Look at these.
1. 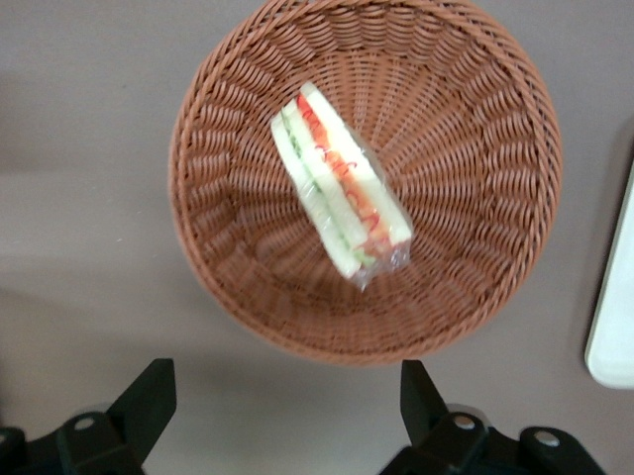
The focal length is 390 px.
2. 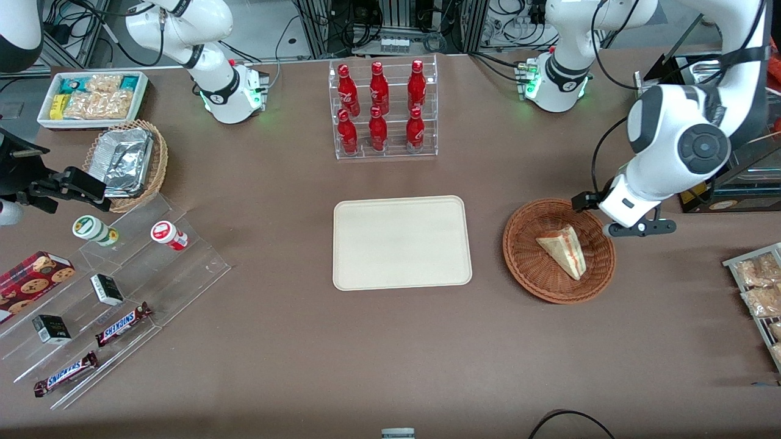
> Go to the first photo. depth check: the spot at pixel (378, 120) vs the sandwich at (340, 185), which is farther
the spot at pixel (378, 120)
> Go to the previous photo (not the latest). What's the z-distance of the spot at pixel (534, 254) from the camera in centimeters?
29.4 centimeters
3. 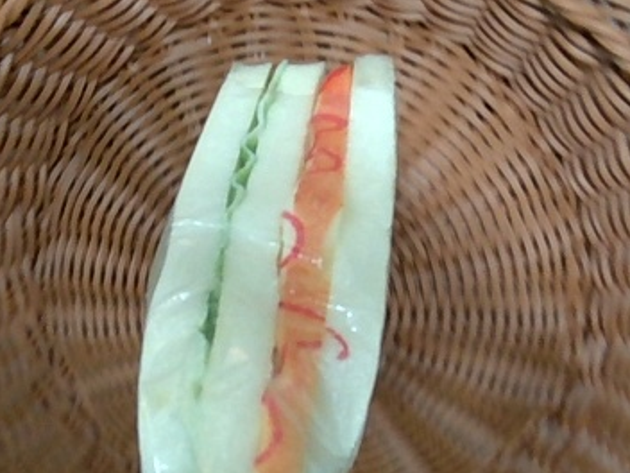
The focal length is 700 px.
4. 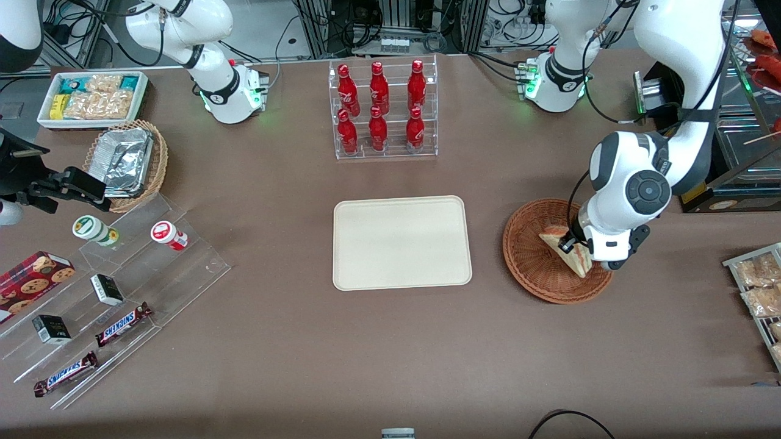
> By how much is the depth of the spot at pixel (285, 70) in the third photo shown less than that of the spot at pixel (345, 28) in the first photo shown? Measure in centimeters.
8.3 centimeters
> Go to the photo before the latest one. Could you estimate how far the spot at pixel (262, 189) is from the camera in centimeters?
16.5 centimeters
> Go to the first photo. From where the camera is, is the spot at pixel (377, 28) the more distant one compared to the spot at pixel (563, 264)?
no
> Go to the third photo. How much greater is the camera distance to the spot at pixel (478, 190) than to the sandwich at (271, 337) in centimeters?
11.2 centimeters
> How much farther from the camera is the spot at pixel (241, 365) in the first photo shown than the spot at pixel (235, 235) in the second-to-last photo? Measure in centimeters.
24.6 centimeters
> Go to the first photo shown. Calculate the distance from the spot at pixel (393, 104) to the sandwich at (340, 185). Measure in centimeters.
10.9 centimeters
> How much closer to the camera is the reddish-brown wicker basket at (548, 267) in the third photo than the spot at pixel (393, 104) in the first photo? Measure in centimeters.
4.5 centimeters
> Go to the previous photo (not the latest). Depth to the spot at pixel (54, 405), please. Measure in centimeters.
28.7 centimeters
